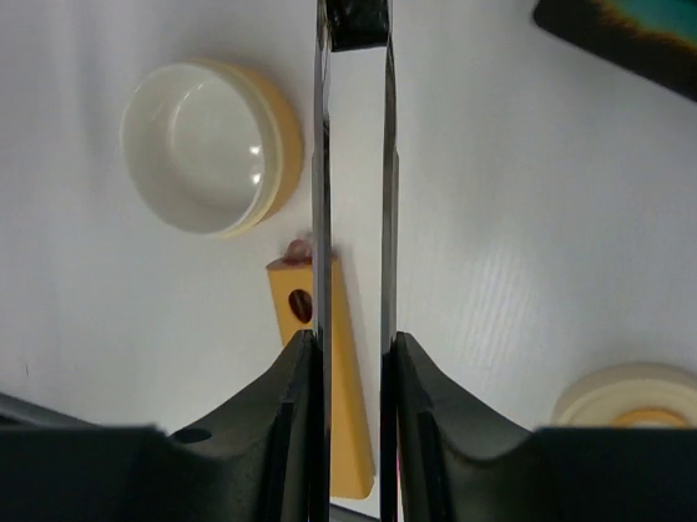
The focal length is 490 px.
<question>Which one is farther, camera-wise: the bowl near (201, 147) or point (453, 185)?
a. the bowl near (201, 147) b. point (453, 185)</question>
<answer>a. the bowl near (201, 147)</answer>
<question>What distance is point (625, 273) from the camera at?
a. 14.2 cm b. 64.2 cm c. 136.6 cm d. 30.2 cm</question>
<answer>d. 30.2 cm</answer>
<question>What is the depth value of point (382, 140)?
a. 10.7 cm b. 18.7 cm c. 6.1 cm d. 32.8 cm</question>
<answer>d. 32.8 cm</answer>
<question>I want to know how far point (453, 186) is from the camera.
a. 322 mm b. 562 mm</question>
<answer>a. 322 mm</answer>
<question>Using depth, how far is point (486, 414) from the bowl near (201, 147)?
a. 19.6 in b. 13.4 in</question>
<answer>b. 13.4 in</answer>
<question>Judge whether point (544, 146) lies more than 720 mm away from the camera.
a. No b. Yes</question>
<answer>a. No</answer>
